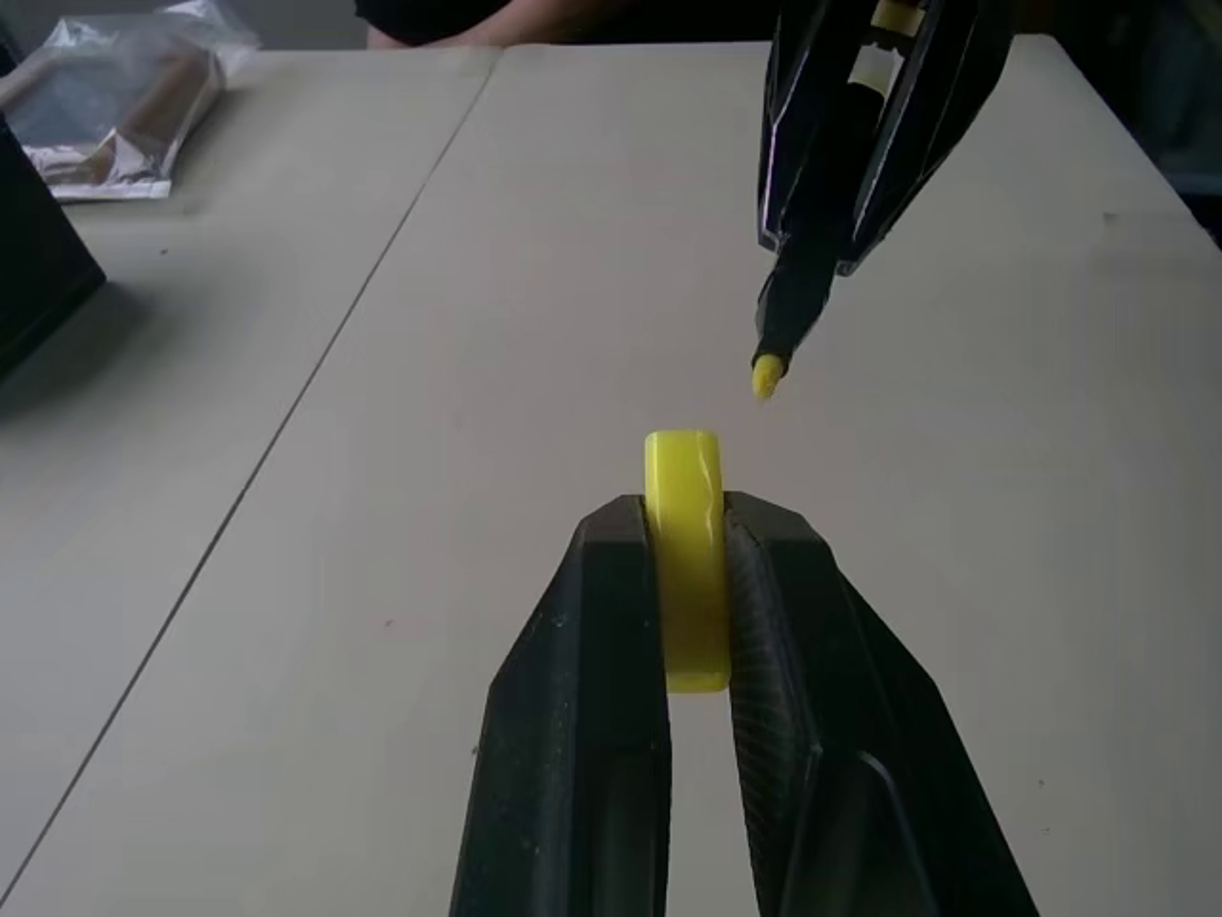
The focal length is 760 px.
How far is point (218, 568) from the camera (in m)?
0.26
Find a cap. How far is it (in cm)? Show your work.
Pixel: (686, 554)
Edges: (679, 430), (695, 693)
Size in pixels = √((695 − 679)² + (693 − 430)²) = 263 px
Physical size ≈ 3.3 cm
Distance from the camera = focal length × physical size ÷ size in pixels = 760 × 3.3 ÷ 263 = 9.5 cm
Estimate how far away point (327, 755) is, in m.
0.21
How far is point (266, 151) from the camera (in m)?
0.47
